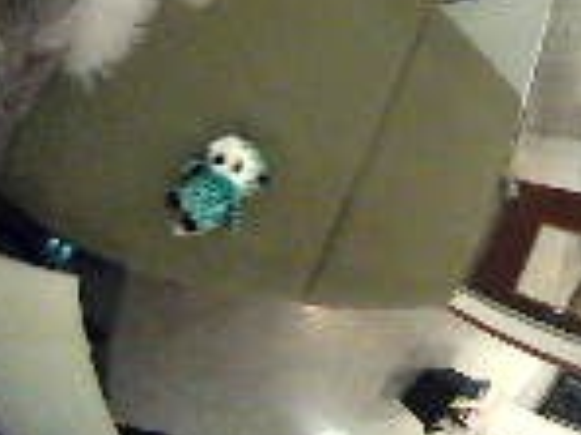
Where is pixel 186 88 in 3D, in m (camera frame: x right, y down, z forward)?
(-0.163, -0.173, 0.417)

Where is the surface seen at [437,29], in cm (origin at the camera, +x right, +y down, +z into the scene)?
(32.6, -41.2, 51.3)

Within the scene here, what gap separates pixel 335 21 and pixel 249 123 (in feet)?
0.780

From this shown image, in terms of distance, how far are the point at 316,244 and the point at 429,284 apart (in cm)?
42.7

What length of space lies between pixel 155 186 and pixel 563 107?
251.4 centimetres

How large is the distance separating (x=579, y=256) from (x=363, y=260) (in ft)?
5.433

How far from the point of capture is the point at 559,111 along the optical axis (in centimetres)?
151.5

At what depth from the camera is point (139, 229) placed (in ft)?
1.599

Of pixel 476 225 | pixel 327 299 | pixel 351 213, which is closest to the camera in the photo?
pixel 351 213

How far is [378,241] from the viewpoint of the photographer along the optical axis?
67.9 cm

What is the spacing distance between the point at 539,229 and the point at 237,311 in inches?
66.31

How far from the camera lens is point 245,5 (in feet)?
1.263

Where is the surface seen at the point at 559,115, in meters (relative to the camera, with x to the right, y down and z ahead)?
(1.975, -0.563, 1.519)

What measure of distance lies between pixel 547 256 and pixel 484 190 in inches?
47.92

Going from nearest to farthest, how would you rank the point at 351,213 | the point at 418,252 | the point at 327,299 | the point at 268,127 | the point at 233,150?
1. the point at 233,150
2. the point at 268,127
3. the point at 351,213
4. the point at 327,299
5. the point at 418,252

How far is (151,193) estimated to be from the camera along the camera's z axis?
47.0cm

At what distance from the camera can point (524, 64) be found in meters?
1.604

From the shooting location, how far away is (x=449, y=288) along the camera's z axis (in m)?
0.896

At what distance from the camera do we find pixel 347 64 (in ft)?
1.580

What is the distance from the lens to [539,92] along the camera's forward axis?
5.212ft

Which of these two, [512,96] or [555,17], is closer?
[512,96]

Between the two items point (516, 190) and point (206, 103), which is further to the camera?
point (516, 190)
